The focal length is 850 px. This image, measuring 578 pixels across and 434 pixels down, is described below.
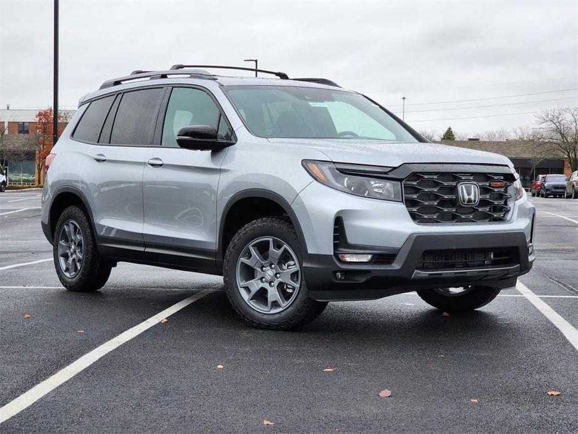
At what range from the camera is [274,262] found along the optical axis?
245 inches

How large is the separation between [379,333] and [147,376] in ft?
6.68

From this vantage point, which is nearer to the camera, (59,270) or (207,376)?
(207,376)

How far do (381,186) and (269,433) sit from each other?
233 cm

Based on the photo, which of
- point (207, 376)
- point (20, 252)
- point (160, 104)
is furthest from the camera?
point (20, 252)

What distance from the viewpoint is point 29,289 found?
28.4 feet

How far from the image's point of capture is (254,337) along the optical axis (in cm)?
611

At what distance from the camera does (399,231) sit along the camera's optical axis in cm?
564

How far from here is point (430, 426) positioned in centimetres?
402

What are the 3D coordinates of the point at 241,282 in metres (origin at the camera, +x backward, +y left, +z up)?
(-6.40, 0.36, -0.49)

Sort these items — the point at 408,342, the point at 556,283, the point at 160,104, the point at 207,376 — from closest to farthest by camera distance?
the point at 207,376
the point at 408,342
the point at 160,104
the point at 556,283

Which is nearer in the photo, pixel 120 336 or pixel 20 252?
pixel 120 336

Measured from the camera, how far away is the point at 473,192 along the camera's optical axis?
19.7ft

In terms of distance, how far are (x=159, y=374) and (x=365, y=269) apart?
1.57 metres

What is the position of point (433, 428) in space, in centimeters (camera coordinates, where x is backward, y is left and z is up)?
(-399, -68, -100)

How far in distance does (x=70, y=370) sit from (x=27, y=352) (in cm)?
67

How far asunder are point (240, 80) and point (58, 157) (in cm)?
242

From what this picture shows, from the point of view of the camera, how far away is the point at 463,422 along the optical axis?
4074 mm

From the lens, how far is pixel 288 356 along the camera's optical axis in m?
5.49

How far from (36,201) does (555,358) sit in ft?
102

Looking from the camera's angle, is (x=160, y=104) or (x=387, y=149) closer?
(x=387, y=149)

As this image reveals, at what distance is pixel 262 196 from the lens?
618 centimetres

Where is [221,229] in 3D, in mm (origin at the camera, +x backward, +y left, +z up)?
(-6582, 525, -95)
